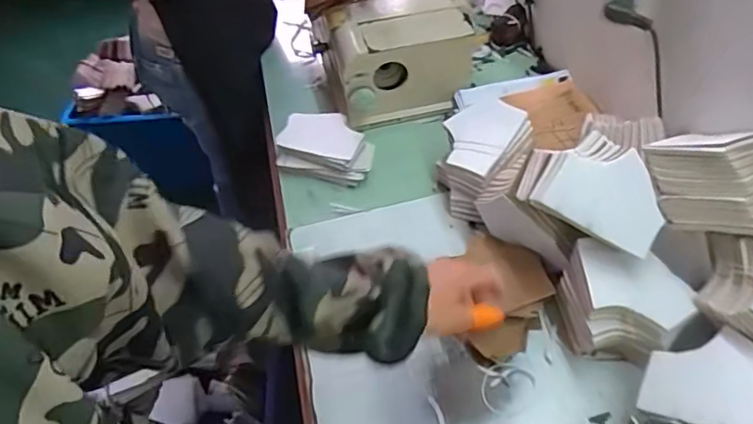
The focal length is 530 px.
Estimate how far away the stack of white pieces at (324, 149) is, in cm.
85.2
